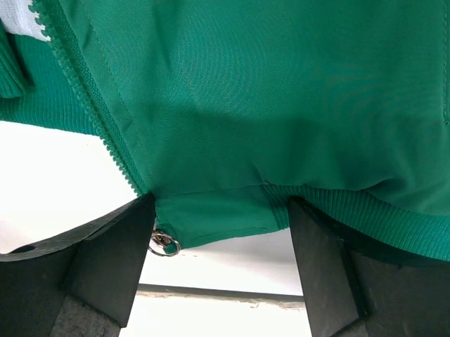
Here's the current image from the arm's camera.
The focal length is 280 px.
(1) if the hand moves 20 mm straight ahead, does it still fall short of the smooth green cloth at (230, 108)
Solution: No
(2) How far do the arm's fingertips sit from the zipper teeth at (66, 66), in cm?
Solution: 9.3
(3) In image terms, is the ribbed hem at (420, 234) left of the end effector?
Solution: No
